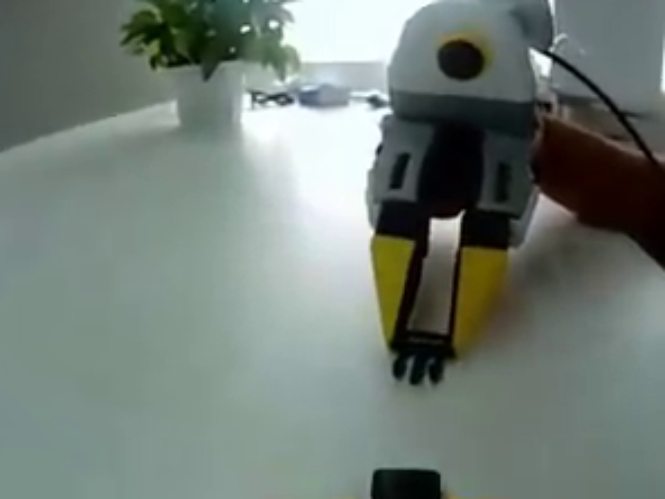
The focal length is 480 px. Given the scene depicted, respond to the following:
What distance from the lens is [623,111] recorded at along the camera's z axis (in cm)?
199.8

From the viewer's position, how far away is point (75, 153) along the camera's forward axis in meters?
0.73

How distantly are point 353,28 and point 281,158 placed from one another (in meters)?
1.89

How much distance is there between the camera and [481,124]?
0.747 feet

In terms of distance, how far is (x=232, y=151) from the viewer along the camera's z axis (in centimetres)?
62.6

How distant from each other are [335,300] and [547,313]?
4.25 inches

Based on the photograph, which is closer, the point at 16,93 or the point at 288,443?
the point at 288,443

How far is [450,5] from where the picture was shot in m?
0.20

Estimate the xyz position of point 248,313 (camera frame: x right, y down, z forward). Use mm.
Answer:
(-42, 31, 230)

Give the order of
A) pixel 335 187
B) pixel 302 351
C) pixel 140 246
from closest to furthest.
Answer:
pixel 302 351 → pixel 140 246 → pixel 335 187

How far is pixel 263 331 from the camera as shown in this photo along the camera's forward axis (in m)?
0.21

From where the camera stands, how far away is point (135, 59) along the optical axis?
223.0cm

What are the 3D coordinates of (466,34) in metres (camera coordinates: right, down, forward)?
(0.058, -0.099, 0.196)

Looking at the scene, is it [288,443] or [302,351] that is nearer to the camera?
[288,443]

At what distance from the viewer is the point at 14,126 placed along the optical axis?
2.39 m

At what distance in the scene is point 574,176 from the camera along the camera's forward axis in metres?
0.32

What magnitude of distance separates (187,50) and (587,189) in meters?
0.69

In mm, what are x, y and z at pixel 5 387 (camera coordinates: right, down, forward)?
(-150, 57, 171)

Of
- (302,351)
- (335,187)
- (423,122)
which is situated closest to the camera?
(302,351)

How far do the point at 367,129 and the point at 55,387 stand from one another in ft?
2.33

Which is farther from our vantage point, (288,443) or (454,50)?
(454,50)

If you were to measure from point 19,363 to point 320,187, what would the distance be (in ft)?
1.01

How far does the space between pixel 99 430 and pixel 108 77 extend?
260.3cm
